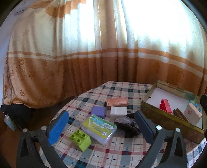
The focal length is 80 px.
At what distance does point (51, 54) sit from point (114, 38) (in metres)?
0.828

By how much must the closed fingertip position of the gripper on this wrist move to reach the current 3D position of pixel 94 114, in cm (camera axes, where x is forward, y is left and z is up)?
(8.4, 2.0, -3.7)

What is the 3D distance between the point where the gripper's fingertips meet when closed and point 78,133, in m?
0.073

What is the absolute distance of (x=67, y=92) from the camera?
47.07 inches

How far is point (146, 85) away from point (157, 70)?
6.88 inches

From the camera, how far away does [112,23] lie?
1.402 feet

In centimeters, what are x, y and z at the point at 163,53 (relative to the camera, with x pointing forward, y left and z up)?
(31.9, -35.9, 20.4)

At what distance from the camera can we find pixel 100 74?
71.4 centimetres

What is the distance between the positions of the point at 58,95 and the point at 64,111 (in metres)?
1.098

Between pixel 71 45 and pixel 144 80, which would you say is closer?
pixel 144 80

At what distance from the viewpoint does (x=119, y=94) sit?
325 mm

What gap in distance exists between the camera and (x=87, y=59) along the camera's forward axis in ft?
2.547

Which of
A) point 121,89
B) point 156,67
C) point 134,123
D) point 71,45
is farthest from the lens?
point 71,45

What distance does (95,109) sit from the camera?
0.230 meters

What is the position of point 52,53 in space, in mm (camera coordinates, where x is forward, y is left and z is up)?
(840, 650, 471)

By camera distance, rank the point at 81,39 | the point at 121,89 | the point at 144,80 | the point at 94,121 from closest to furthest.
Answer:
the point at 94,121, the point at 121,89, the point at 144,80, the point at 81,39

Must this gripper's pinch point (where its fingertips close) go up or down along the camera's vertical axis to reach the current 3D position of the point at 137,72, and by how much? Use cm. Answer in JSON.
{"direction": "up", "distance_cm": 14.5}

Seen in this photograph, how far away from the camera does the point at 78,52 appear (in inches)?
31.72

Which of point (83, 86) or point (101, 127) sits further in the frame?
point (83, 86)

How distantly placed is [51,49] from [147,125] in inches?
45.83

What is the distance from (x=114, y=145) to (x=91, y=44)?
2.472 feet

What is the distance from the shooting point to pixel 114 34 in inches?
18.46

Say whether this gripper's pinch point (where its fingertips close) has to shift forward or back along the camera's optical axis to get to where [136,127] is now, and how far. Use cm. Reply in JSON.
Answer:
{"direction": "forward", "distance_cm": 2.0}

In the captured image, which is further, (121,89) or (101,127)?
(121,89)

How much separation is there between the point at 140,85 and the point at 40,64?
3.269ft

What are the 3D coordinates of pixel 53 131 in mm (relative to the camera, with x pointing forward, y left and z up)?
(61, 48, -44)

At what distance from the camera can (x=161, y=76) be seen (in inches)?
15.25
